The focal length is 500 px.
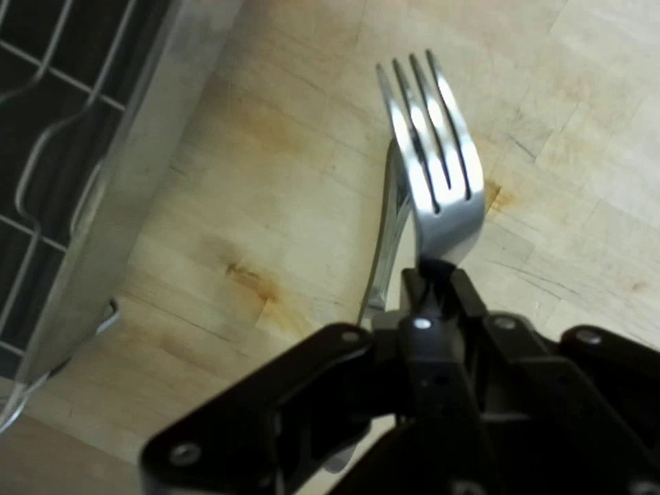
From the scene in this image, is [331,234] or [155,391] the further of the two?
[155,391]

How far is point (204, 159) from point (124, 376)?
0.554 feet

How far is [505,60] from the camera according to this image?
1.035 feet

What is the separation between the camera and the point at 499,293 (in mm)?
346

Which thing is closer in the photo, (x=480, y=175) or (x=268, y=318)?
(x=480, y=175)

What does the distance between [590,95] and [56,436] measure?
44.5 cm

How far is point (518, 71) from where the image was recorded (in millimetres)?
317

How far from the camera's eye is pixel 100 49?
276 mm

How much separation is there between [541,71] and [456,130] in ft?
0.706

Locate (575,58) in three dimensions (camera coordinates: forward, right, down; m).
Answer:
(0.313, 0.154, -0.118)

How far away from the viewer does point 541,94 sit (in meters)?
0.319

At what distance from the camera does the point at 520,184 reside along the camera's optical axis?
33.0cm

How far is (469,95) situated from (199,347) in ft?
0.826

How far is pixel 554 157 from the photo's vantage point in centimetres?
32.6

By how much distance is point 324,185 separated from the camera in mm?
336

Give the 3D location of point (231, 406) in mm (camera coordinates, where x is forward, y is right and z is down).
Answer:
(96, -19, 30)

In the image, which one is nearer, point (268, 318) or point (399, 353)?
point (399, 353)
